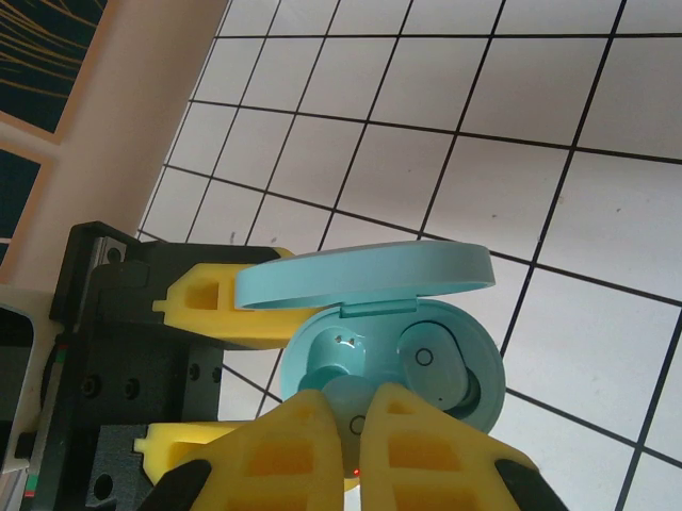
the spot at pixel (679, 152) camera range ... 30.2 cm
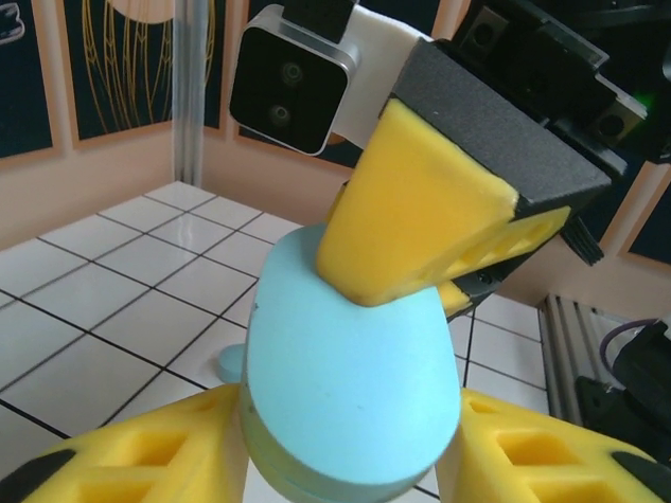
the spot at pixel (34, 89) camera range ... 52.9 cm
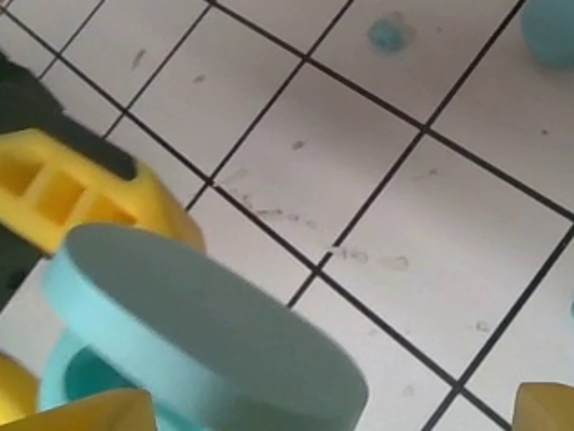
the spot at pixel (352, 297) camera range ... 38.7 cm
